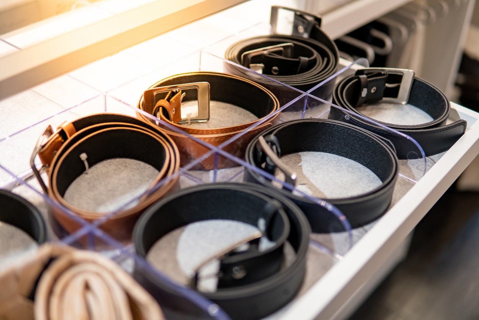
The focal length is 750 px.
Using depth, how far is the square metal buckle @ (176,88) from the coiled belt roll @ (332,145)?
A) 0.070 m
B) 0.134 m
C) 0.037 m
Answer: B)
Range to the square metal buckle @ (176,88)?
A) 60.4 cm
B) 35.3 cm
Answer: A)
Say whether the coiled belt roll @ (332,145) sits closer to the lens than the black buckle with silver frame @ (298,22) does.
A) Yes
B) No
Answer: A)
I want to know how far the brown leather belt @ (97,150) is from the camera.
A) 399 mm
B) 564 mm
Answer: B)
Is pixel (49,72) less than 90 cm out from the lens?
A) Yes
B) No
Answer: A)
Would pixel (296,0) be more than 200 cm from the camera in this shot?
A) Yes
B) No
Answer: B)
